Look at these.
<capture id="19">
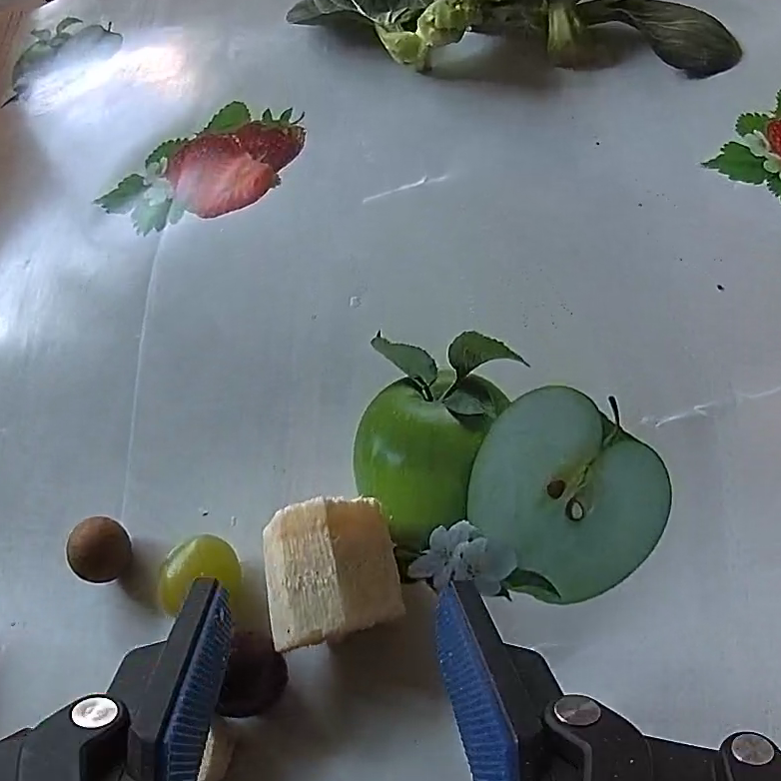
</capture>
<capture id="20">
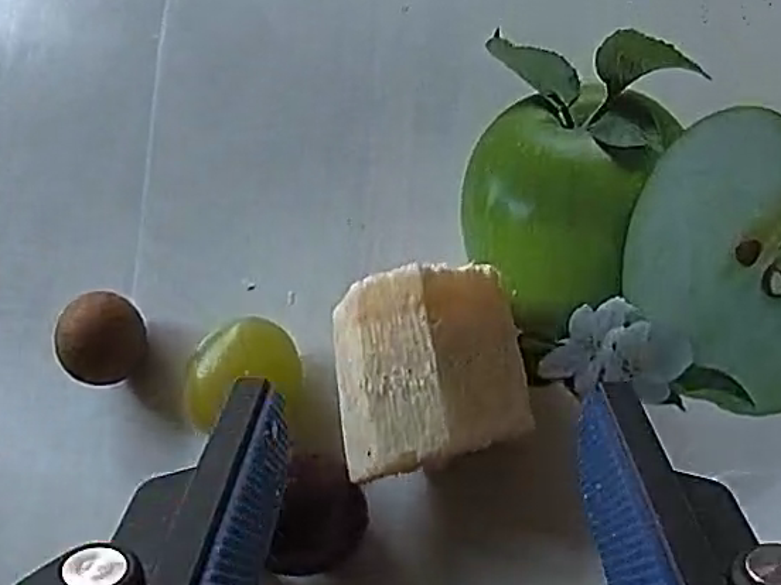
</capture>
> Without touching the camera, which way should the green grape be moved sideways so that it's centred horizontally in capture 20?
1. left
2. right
2
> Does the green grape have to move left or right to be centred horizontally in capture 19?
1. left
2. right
2
